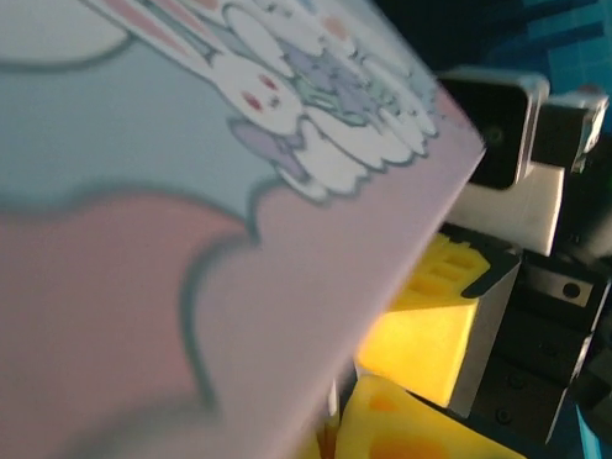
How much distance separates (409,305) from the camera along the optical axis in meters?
0.14

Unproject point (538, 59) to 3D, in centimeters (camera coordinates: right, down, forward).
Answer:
(30.0, -21.9, 60.6)

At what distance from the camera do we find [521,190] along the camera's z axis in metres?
0.19

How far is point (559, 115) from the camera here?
0.559ft

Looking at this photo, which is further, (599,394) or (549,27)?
(549,27)

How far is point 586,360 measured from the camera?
0.743ft

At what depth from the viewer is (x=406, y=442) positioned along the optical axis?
69 millimetres

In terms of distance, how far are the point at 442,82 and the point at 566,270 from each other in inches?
3.43

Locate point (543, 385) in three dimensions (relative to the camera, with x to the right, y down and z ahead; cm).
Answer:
(8.8, 5.8, 17.3)

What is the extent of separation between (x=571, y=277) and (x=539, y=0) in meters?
0.57

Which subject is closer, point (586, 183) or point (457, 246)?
point (457, 246)

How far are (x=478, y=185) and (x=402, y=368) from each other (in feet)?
0.30

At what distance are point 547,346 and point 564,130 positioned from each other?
0.264 ft

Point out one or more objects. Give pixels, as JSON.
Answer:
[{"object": "pale blue tin", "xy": [115, 246]}]

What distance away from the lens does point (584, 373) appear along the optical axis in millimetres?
228

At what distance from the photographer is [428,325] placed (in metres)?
0.14

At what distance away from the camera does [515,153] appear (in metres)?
0.18

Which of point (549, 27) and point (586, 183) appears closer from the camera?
point (586, 183)
